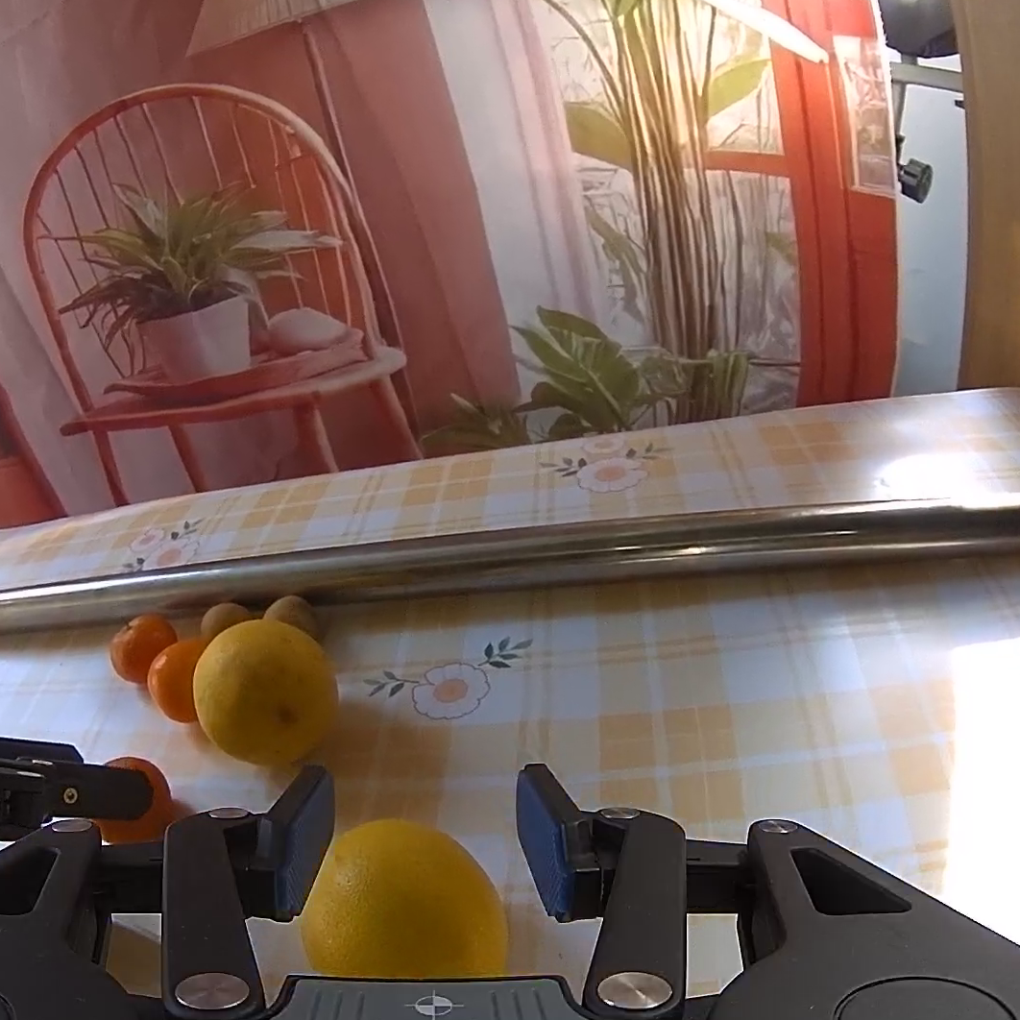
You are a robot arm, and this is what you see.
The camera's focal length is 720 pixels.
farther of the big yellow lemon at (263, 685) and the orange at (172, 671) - the orange
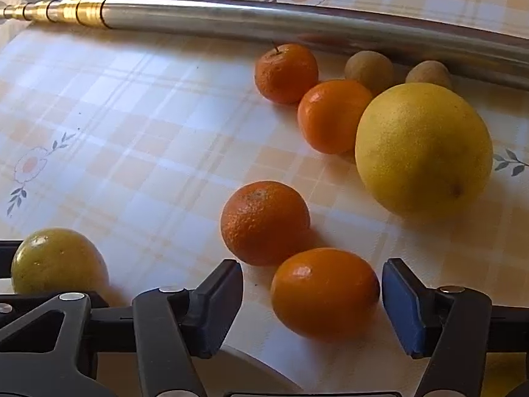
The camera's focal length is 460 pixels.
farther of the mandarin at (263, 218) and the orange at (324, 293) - the mandarin
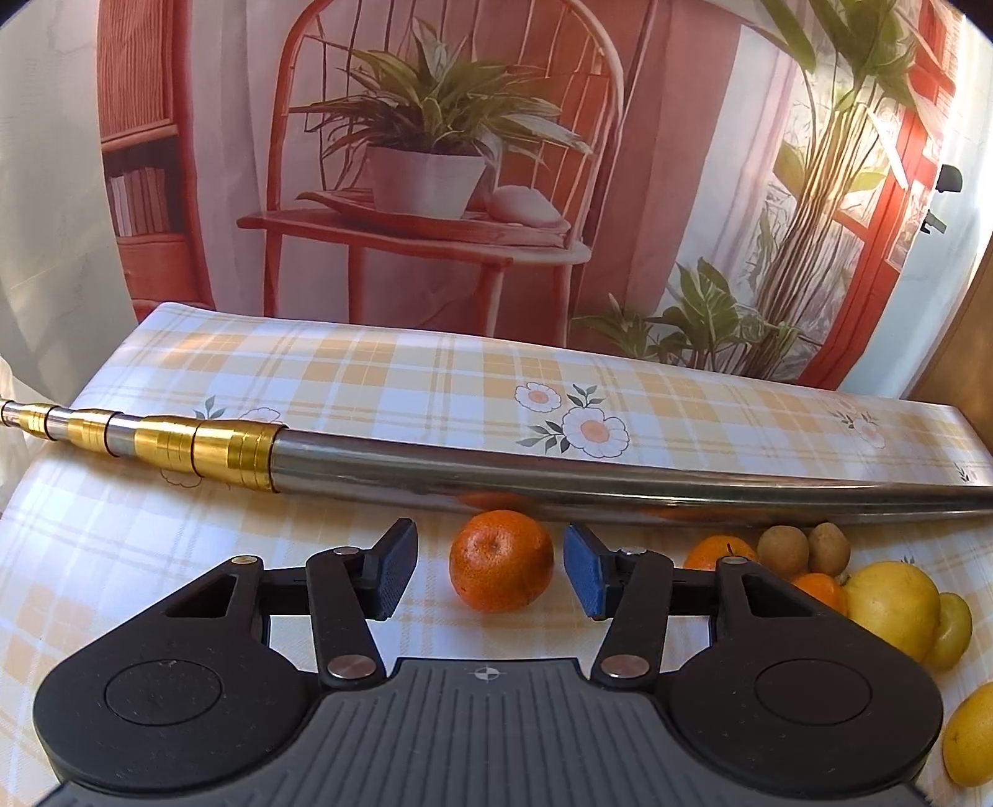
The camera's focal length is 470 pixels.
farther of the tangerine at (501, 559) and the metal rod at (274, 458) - the metal rod
